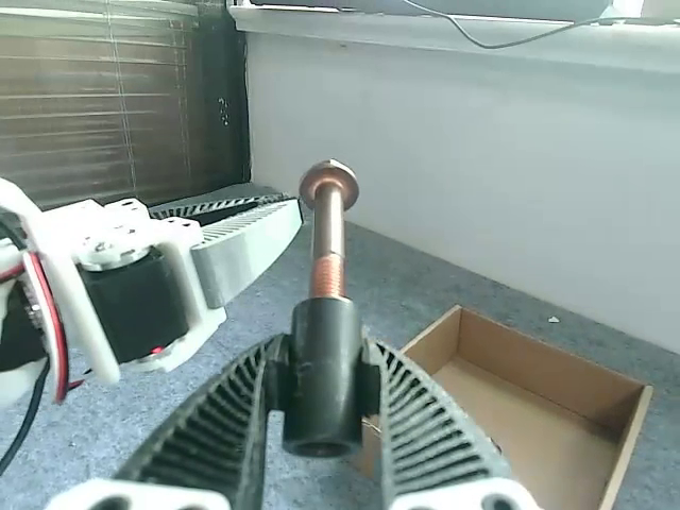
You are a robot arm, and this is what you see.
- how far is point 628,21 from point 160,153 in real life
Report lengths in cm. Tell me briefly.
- I get 62.9 centimetres.
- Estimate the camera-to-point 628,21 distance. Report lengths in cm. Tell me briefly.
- I'd say 39.9 centimetres.
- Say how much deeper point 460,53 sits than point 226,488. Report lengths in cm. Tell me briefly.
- My estimate is 43.7 centimetres.
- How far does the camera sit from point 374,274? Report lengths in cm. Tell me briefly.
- About 57.1 centimetres from the camera.
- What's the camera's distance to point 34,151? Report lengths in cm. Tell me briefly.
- It's 62.5 centimetres away.
